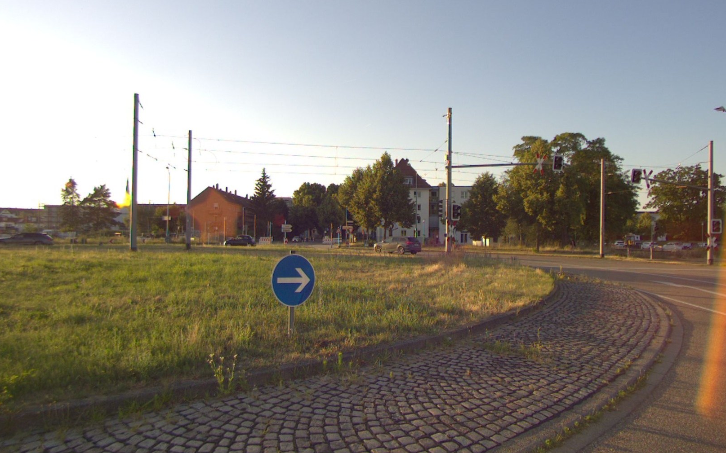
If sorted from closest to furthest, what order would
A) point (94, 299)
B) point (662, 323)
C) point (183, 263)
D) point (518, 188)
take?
point (94, 299) → point (662, 323) → point (183, 263) → point (518, 188)

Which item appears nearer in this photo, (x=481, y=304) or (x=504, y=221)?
(x=481, y=304)

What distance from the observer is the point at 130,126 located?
2378cm

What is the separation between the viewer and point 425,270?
1415 cm

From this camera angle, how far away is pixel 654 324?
24.0 feet

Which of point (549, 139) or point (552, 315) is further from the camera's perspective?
point (549, 139)

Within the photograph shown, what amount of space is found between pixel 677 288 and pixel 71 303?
49.4ft

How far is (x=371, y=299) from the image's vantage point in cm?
742

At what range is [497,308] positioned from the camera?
751 cm

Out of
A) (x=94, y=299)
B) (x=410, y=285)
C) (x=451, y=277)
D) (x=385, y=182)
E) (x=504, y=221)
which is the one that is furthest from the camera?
(x=504, y=221)

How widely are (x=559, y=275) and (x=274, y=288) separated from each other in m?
12.0

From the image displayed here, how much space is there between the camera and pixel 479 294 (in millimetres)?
8705

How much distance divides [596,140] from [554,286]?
4714 centimetres

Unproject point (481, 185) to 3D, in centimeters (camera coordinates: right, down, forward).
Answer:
(1598, -531, 6071)

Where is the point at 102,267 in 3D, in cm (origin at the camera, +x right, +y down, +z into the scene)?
(-673, 102, 1113)

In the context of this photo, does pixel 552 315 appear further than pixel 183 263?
No

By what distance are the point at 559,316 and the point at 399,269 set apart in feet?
23.4

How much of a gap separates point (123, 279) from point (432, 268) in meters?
9.31

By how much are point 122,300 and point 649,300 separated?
1055cm

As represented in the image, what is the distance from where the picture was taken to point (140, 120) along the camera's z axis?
82.0 ft

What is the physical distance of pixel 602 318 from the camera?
24.8 ft

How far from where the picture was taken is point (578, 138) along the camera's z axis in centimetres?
5458

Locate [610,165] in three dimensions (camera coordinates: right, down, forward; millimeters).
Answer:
(27307, -6499, 50323)
